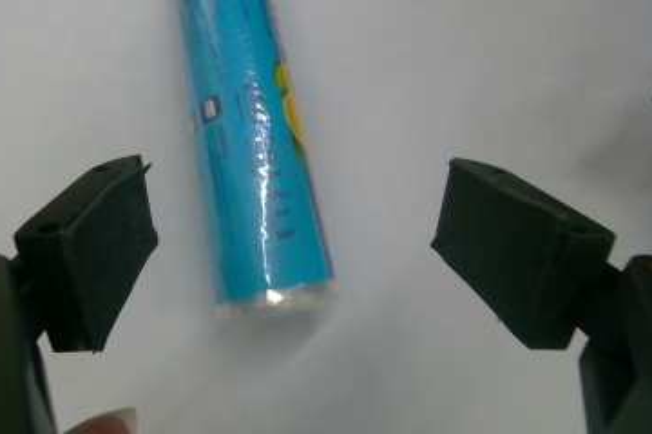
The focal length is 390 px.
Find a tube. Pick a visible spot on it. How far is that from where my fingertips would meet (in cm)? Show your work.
Where the fingertips would meet: at (291, 200), depth: about 10.8 cm
Tube: at (261, 154), depth: about 19.2 cm
Forward = object depth - fingertip depth = 19.2 - 10.8 = 8.4 cm
Right of the fingertips: about -1.1 cm
Down from the fingertips: about -2.6 cm
Distance = sqrt(forward^2 + right^2 + down^2) = sqrt(8.4^2 + (-1.1)^2 + (-2.6)^2) = 8.9 cm
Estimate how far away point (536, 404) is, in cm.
21.7
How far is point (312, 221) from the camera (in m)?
0.19
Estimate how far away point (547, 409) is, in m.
0.22
